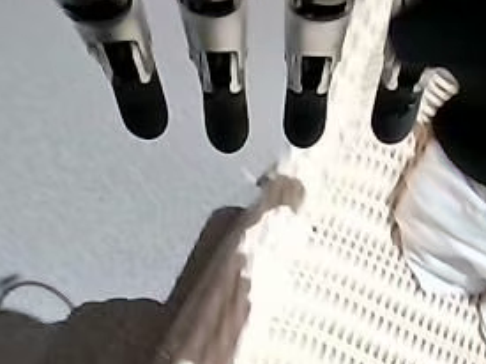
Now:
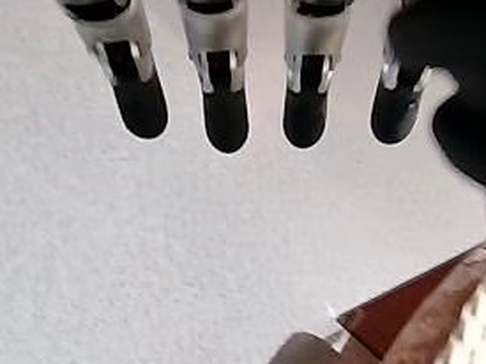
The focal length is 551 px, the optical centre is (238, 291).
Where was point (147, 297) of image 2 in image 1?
[47, 216]
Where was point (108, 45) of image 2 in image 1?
on the gripper
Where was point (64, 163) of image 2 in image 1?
out of view
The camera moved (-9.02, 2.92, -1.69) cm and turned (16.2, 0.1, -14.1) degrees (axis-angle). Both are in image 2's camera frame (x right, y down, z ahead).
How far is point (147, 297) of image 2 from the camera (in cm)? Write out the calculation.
In image 1: (47, 216)
Lens distortion: small
Without the rotation = (47, 216) rotated by (-16.2, -0.1, 14.1) degrees = (53, 327)
Disparity in x = 53 - 147 = -94 px
Pixels from centre = 53 - 238 = -185 px
Depth = (focal length * move right - pixels from centre * move ahead) / disparity = (551 * (-9.02) - (-185) * (-1.69)) / (-94) = (-4970.02 - 312.65) / (-94) = -5282.67 / (-94) = 56.2 cm
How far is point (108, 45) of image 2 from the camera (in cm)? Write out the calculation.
In image 1: it moves with the camera, so can't triangulate
Depth by eye ~ 13.2 cm
